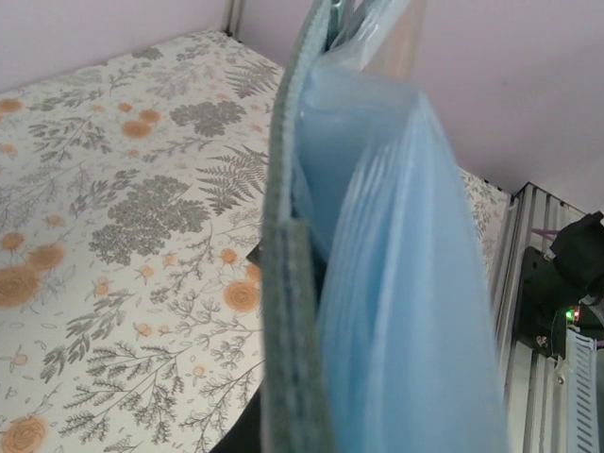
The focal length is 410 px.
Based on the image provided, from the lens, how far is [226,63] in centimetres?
79.1

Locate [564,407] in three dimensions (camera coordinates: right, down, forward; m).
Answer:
(0.313, 0.215, 0.472)

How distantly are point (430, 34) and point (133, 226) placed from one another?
0.618 m

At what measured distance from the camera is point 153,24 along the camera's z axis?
737 mm

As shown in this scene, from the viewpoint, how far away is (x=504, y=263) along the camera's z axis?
0.627 metres

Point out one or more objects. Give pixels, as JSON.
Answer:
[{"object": "holder", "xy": [365, 236]}]

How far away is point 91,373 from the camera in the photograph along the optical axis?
14.23 inches

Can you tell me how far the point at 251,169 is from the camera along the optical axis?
60.3 cm

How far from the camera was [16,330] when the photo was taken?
1.209 feet

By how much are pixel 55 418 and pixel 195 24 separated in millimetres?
758

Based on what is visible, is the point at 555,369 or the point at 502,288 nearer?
the point at 555,369

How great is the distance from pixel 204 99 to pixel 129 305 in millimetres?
401

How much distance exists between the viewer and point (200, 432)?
1.162 ft

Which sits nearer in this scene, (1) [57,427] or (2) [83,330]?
(1) [57,427]

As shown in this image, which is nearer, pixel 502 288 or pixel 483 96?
pixel 502 288

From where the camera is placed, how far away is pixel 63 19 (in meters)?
0.586

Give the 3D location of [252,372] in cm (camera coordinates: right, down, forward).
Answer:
(-4.8, 14.3, 40.2)

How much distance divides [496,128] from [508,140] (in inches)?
1.24
